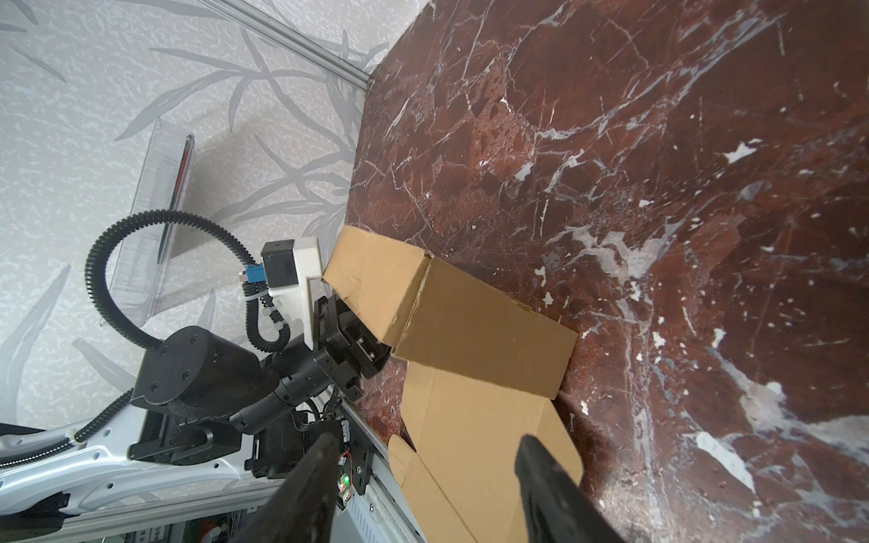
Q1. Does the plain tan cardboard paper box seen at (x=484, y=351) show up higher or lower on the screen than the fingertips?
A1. higher

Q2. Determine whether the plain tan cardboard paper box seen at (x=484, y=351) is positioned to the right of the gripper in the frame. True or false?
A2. true

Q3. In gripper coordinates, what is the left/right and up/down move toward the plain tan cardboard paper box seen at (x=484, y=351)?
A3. 3.9 centimetres to the right, then 3.4 centimetres down

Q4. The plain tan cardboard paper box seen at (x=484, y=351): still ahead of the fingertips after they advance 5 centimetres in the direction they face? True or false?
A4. true

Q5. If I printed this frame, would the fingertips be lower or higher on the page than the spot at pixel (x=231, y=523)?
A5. higher

